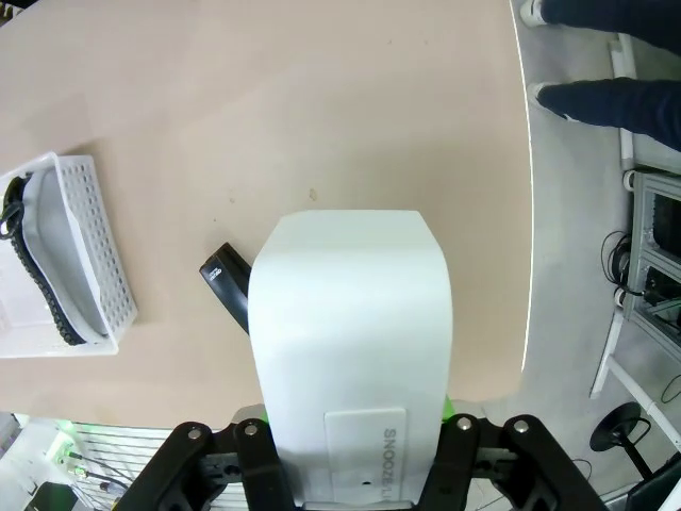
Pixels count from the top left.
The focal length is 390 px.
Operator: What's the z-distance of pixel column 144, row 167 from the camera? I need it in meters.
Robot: Estimated at 0.368 m.
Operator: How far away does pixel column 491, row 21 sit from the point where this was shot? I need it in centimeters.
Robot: Somewhere near 27.9 cm.
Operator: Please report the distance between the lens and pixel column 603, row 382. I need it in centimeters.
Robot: Its depth is about 135.0 cm.
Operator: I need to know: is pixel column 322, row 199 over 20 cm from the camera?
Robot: Yep.
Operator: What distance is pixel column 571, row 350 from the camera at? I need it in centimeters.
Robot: The depth is 131.3 cm.
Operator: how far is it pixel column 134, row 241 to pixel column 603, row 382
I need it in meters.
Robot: It comes to 1.769 m.
